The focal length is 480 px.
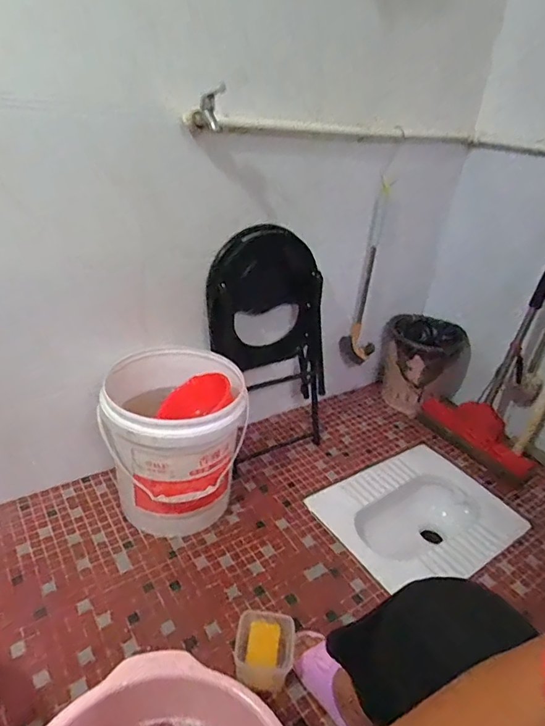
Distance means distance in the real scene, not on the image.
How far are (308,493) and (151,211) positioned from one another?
2.648 ft

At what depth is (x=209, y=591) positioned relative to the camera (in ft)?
3.28

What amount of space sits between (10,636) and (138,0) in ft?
3.81

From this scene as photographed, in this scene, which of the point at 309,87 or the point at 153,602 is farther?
the point at 309,87

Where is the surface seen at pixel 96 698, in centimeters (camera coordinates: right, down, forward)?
(-23.4, 44.6, 63.1)

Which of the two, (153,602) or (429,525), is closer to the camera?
(153,602)

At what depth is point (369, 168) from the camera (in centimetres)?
121.2

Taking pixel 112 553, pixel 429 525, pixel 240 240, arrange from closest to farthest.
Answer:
pixel 112 553 → pixel 240 240 → pixel 429 525

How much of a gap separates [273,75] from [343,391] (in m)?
0.98

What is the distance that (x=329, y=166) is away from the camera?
1227mm

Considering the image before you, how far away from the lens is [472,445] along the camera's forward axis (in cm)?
142.3

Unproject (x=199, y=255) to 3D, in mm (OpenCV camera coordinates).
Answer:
(-173, -254, 1125)

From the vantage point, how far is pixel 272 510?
3.983ft

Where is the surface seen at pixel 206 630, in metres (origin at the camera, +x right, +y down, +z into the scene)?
(-0.128, 0.520, 0.925)

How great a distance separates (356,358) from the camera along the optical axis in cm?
155.1

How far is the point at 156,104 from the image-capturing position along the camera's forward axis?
0.92 metres

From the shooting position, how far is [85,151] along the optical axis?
93.6 cm

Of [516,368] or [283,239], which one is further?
[516,368]

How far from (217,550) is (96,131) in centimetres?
92.0

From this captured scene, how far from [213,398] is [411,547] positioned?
2.520 feet

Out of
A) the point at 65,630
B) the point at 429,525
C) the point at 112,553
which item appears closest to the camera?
the point at 65,630

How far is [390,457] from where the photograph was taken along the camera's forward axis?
141.0cm

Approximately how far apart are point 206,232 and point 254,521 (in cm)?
71.1
